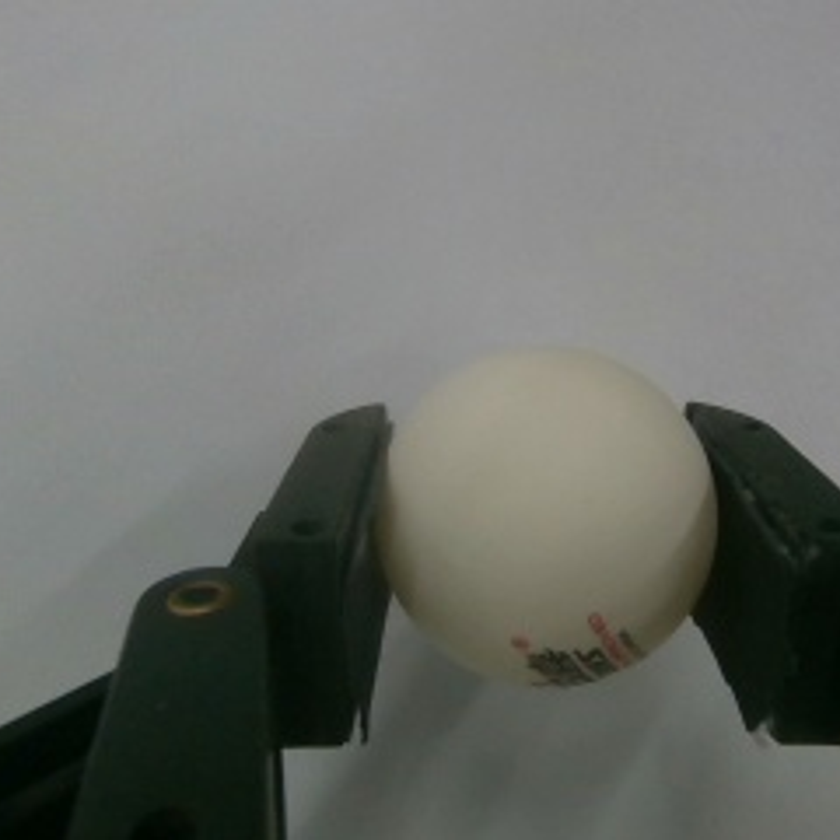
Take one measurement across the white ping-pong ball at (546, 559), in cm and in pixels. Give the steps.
Actual size: about 3.1 cm
Opposite edges: (546, 351), (546, 684)
Apparent size = 684 - 351 = 333 px
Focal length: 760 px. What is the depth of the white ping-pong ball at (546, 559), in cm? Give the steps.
Distance = focal length * actual size / apparent size = 760 * 3.1 / 333 = 7.1 cm
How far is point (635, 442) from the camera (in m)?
0.070
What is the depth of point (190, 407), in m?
0.142
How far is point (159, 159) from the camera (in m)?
0.175
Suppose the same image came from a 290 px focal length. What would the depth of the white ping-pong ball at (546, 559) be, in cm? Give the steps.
Distance = focal length * actual size / apparent size = 290 * 3.1 / 333 = 2.7 cm
